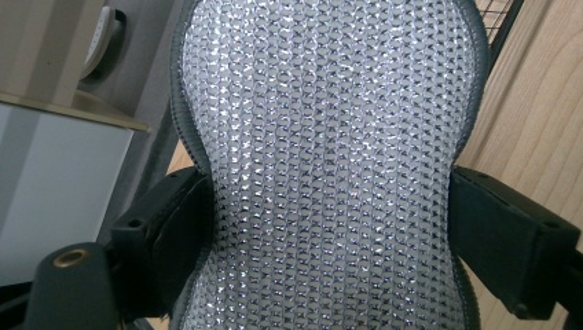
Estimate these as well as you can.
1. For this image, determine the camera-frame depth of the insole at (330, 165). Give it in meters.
0.082 m
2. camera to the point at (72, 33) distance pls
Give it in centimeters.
111.5 cm
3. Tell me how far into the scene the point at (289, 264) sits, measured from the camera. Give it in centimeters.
8.3 cm
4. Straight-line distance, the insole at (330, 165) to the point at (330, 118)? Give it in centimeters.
1.3 cm
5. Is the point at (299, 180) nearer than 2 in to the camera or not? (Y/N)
N
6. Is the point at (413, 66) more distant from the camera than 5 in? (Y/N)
N
